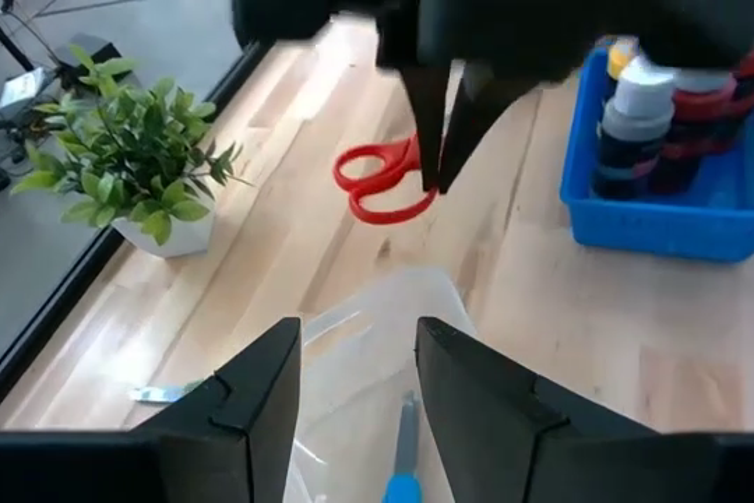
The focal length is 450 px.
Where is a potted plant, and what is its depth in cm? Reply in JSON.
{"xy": [137, 165], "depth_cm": 35.5}
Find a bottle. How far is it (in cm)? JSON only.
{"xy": [640, 109], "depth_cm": 24.8}
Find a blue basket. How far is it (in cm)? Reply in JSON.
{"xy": [698, 224], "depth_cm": 24.1}
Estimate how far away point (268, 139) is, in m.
0.498
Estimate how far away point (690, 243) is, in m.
0.259
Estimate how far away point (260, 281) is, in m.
0.379
